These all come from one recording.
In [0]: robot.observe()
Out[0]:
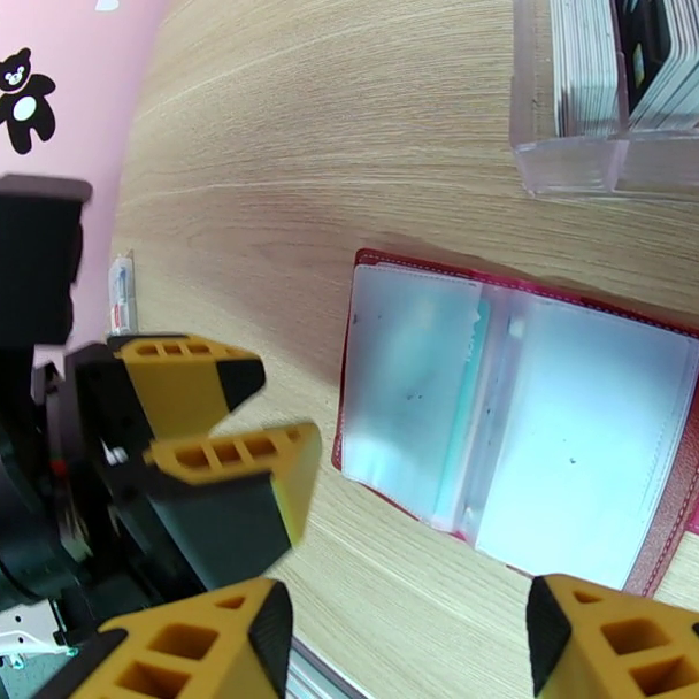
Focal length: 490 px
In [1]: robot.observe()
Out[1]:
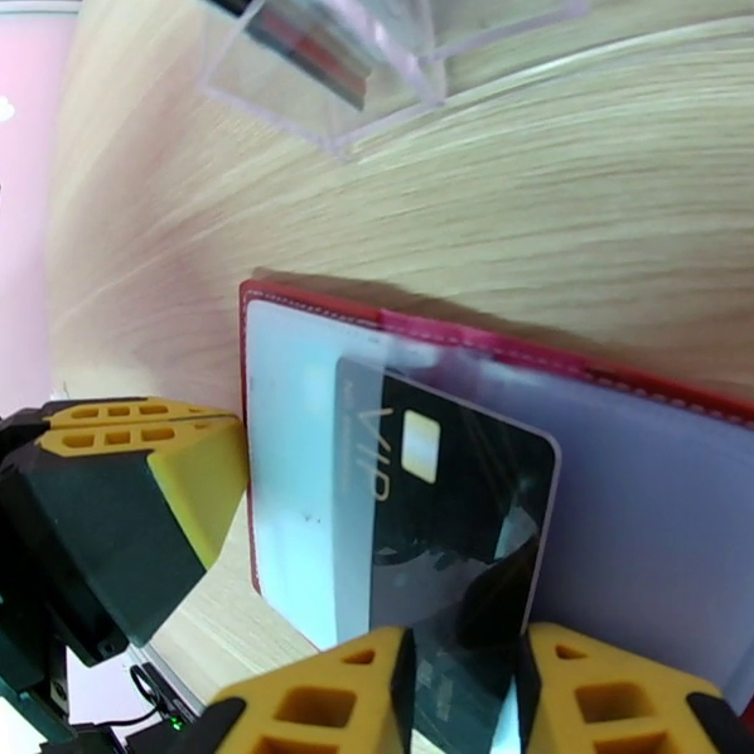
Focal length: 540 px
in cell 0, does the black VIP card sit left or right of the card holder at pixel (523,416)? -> right
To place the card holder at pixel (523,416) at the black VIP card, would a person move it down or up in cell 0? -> up
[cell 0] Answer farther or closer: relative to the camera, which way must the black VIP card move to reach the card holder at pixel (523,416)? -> farther
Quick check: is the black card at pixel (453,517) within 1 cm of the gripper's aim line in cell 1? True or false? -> false
